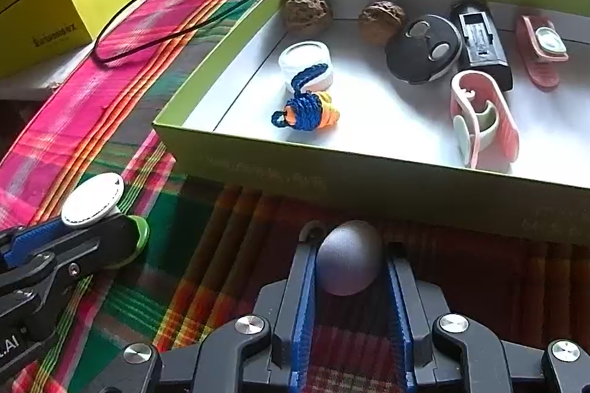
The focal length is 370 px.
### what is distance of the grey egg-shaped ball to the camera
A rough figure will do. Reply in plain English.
The depth is 109 millimeters.

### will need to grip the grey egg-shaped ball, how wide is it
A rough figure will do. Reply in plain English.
21 millimeters

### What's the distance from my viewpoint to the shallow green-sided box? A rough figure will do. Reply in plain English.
Its depth is about 118 millimeters.

